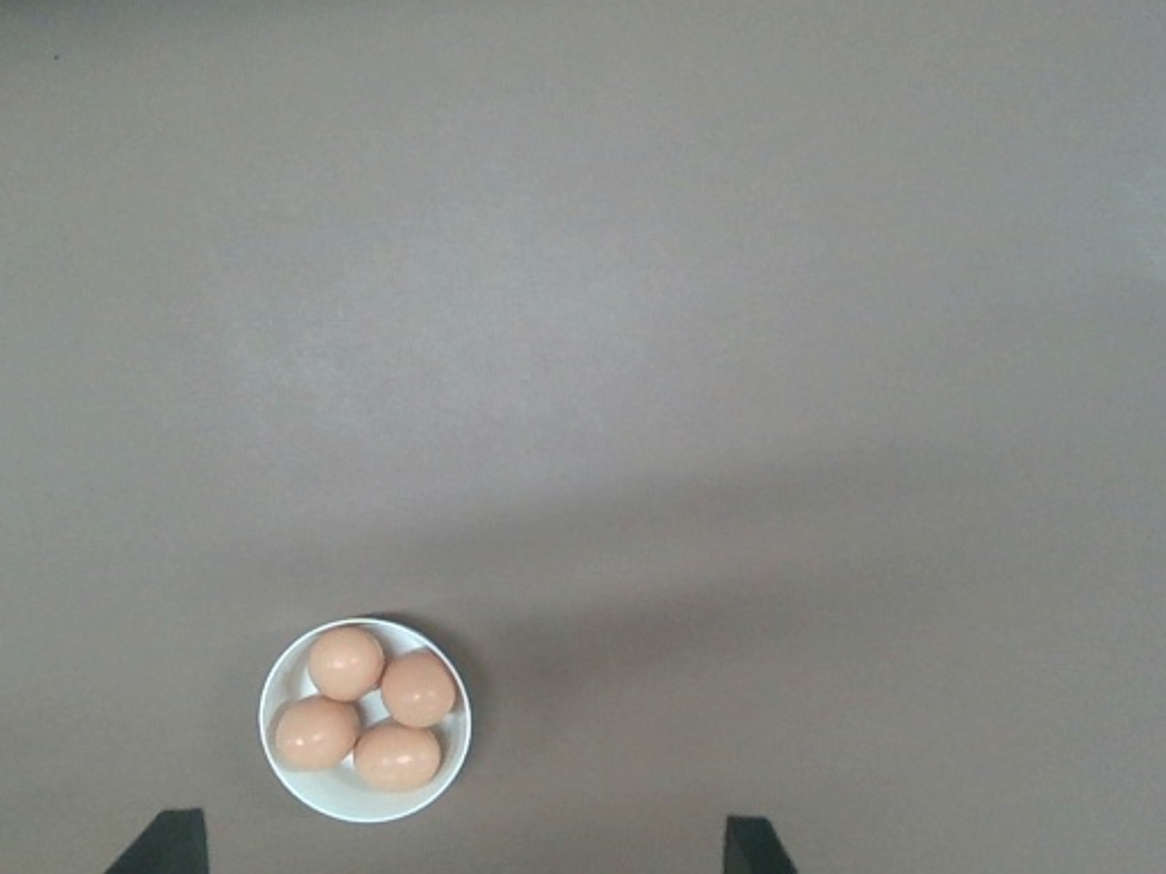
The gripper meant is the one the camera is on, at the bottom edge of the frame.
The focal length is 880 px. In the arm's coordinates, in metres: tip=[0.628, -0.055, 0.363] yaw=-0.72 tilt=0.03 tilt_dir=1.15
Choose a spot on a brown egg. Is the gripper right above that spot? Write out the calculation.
Brown egg: at (419, 689)
Going straight down, the gripper lands at: (514, 563)
Offset right in the image ≈ -0.052 m
Offset up in the image ≈ -0.062 m
Image right, in the arm's axes = (cos(yaw), sin(yaw)) = (cos(-0.72), sin(-0.72)) = (0.752, -0.659)
Image up, in the arm's axes = (-sin(yaw), cos(yaw)) = (0.659, 0.752)
Move = offset right × image right + offset up × image up = -0.052 × (0.752, -0.659) + (-0.062) × (0.659, 0.752) = (-0.080, -0.012) m
Target = tip + move = (0.628, -0.055) + (-0.080, -0.012) = (0.548, -0.067) m
Distance to move = √((-0.080)² + (-0.012)²) = 0.081 m
Lined up (within 0.02 m)? 0.081 ≥ 0.02, so no
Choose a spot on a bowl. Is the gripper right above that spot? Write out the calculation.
Bowl: at (338, 795)
Going straight down, the gripper lands at: (514, 563)
Offset right in the image ≈ -0.103 m
Offset up in the image ≈ -0.129 m
Image right, in the arm's axes = (cos(yaw), sin(yaw)) = (cos(-0.72), sin(-0.72)) = (0.752, -0.659)
Image up, in the arm's axes = (-sin(yaw), cos(yaw)) = (0.659, 0.752)
Move = offset right × image right + offset up × image up = -0.103 × (0.752, -0.659) + (-0.129) × (0.659, 0.752) = (-0.162, -0.029) m
Target = tip + move = (0.628, -0.055) + (-0.162, -0.029) = (0.466, -0.084) m
Distance to move = √((-0.162)² + (-0.029)²) = 0.165 m
Lined up (within 0.02 m)? 0.165 ≥ 0.02, so no
